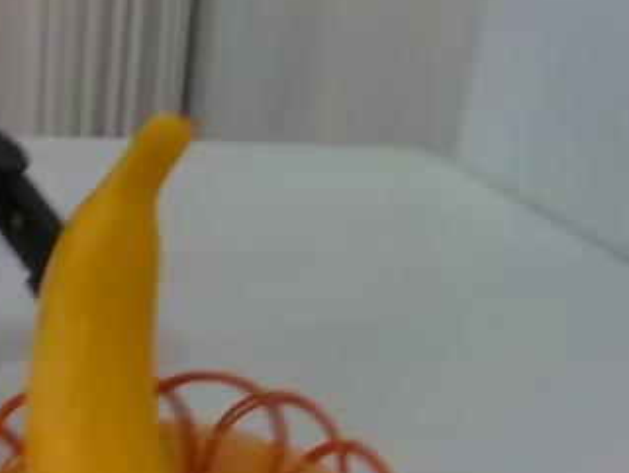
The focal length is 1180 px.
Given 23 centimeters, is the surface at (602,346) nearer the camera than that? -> No.
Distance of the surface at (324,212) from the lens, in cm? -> Depth: 71.7 centimeters.
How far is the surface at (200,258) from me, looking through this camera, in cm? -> Approximately 61.2 centimeters.
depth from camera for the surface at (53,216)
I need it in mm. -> Roughly 443 millimeters from the viewpoint.
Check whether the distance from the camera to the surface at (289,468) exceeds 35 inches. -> No.
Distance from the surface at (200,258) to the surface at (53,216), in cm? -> 17.5 centimeters or so.
